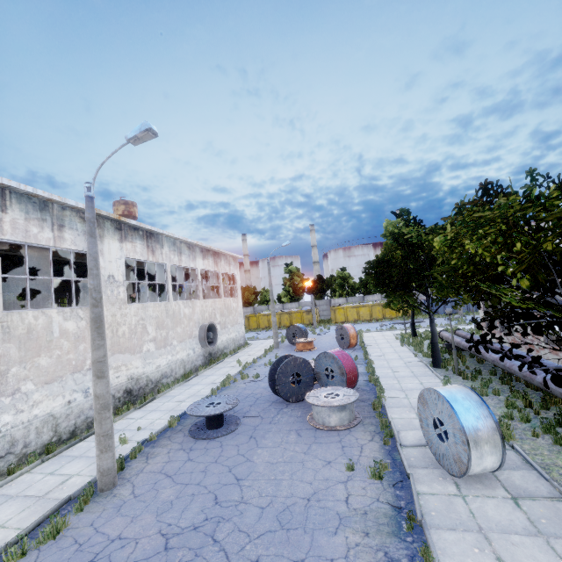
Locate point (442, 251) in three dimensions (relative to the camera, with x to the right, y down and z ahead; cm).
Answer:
(429, -78, 749)

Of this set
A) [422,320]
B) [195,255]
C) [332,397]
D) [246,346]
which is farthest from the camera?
[422,320]

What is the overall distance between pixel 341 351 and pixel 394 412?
138 inches

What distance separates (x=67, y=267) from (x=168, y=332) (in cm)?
1708

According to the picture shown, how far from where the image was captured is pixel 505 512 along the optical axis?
5855 mm

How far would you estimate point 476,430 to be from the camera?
6488mm

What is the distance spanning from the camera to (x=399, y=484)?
7.00m

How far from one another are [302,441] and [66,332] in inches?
417

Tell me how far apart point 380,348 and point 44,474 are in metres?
21.0

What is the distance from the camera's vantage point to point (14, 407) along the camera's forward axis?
980cm

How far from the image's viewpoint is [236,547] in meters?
5.68

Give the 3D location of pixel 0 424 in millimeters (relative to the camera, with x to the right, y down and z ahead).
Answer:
(-9353, 4786, 9367)

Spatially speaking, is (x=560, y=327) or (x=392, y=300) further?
(x=392, y=300)

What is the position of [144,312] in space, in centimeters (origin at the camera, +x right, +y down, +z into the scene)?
(-803, 183, 1653)

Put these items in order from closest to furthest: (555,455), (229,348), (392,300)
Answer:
(555,455) < (392,300) < (229,348)

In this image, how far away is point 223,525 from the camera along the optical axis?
20.6ft

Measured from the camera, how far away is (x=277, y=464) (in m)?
8.38

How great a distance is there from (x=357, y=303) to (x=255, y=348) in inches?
903

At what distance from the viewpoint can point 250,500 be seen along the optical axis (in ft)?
22.8

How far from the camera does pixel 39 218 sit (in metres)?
11.3

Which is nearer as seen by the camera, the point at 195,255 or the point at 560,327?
the point at 560,327

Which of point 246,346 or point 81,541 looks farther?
point 246,346

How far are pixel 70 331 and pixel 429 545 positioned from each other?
13.9 metres
